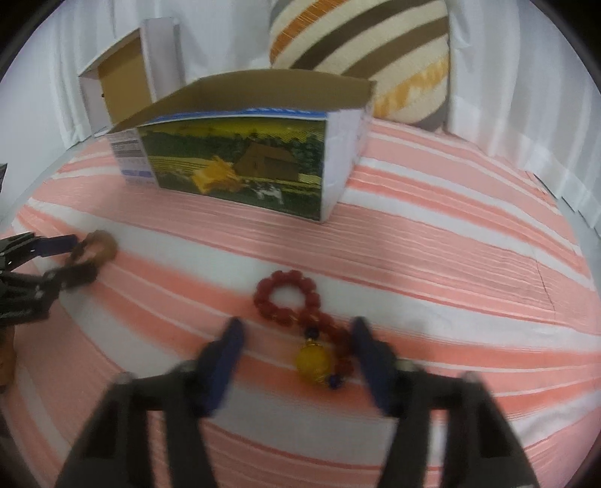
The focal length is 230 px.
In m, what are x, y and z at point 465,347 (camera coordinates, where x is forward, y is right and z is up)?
(0.108, 0.107, -0.056)

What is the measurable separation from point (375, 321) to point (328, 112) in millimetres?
123

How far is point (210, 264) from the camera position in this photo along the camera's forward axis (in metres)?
0.151

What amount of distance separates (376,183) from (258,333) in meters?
0.183

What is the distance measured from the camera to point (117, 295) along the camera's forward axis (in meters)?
0.132

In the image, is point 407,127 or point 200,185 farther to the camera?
point 407,127

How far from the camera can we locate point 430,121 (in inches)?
13.49

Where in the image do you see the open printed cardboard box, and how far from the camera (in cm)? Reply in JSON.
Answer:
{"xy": [240, 158], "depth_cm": 15.2}

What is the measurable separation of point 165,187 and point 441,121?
0.503 metres

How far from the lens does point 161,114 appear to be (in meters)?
0.246

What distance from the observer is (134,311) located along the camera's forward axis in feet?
0.412

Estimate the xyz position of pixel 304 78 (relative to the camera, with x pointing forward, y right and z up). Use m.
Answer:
(0.239, 0.010, 0.241)

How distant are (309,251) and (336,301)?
4.2 cm

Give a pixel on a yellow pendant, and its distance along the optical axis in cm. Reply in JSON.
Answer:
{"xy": [313, 362], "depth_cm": 10.1}

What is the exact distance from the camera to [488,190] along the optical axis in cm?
23.2

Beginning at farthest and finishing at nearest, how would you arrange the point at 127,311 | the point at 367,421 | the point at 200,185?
1. the point at 200,185
2. the point at 127,311
3. the point at 367,421

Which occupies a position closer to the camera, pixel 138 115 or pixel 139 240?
pixel 139 240

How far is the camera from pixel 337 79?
0.226m

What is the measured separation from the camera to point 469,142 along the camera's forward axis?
0.352 m
